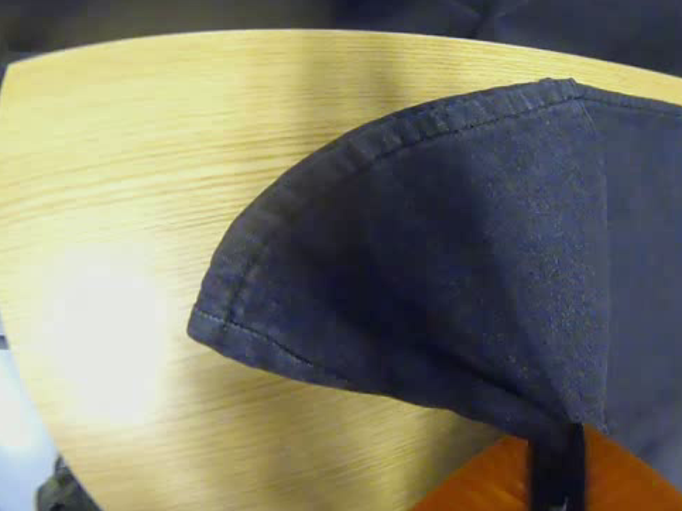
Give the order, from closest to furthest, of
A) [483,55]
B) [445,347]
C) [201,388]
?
[445,347]
[201,388]
[483,55]

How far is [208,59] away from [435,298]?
0.629 feet

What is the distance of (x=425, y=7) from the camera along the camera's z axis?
0.734 metres

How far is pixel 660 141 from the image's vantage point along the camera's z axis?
0.313m

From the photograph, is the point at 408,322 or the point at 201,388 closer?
the point at 408,322

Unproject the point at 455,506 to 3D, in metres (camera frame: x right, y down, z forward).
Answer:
(0.019, 0.066, 0.089)

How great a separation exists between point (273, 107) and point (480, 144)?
4.67 inches

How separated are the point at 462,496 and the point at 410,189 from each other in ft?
0.407

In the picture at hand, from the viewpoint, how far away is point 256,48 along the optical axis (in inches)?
9.29

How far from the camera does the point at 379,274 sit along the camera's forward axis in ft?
0.546

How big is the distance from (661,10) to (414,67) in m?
0.574

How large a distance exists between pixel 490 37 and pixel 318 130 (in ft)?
2.082

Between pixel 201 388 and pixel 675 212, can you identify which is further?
pixel 675 212

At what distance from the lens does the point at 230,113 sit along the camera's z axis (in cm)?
23.2

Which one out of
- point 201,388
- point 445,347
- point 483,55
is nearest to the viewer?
point 445,347

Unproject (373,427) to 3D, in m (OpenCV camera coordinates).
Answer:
(0.010, 0.106, 0.238)

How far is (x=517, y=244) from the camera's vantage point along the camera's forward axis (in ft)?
0.592

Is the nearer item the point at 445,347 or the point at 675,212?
the point at 445,347

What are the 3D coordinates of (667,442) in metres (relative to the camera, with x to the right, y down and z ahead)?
(0.262, 0.199, 0.289)

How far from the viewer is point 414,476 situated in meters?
0.239

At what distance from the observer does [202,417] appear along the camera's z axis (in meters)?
0.216

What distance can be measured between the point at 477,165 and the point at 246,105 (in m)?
0.134

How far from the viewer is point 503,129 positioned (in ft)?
0.632
